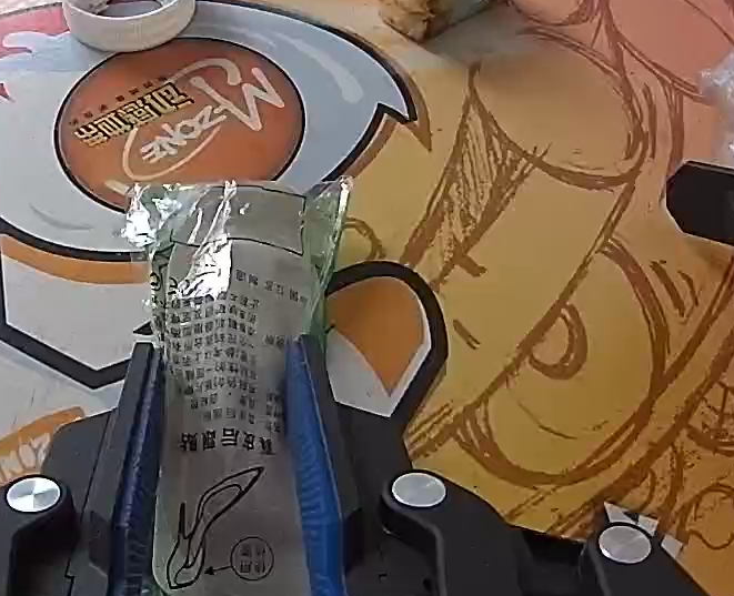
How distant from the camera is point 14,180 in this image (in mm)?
144

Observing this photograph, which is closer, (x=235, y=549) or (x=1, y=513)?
(x=1, y=513)

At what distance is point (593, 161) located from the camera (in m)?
0.18

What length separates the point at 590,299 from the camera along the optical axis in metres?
0.15

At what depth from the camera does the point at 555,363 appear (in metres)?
0.15

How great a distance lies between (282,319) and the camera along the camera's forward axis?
12.5cm

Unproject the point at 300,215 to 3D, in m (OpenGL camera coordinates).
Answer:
(-0.014, 0.017, -0.139)

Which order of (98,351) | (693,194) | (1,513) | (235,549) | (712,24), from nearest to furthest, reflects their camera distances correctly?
(1,513) → (235,549) → (98,351) → (693,194) → (712,24)

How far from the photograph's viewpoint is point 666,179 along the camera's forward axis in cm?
17.9

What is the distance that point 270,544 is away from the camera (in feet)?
0.36

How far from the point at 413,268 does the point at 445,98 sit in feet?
0.18

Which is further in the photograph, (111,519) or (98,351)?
(98,351)

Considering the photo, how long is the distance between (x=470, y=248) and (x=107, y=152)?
89 millimetres

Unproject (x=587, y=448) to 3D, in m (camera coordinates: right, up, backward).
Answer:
(0.048, -0.033, -0.138)

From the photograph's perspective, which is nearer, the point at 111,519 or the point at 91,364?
the point at 111,519

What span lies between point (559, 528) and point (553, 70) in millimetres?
131

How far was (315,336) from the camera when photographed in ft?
0.43

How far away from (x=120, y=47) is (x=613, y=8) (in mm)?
168

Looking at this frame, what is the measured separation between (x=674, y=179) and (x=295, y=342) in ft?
0.35

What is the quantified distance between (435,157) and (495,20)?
65 mm

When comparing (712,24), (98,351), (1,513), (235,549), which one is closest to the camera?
(1,513)

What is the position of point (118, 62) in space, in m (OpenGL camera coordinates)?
(-0.066, 0.063, -0.166)

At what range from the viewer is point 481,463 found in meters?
0.13
